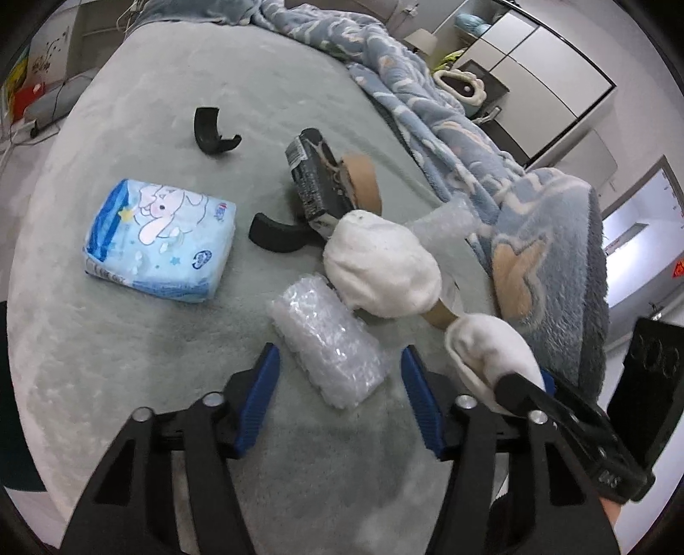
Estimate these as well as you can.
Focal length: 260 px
<question>Compared with pixel 314,62, is pixel 361,337 farther from the camera?
A) No B) Yes</question>
<answer>A)</answer>
<question>Find the real distance, not the image one, between pixel 256,279 and pixel 163,217.
A) 0.06 meters B) 0.04 meters</question>
<answer>A)</answer>
<question>Quick one: depth of pixel 525,241?
A) 0.23 meters B) 0.48 meters</question>
<answer>A)</answer>
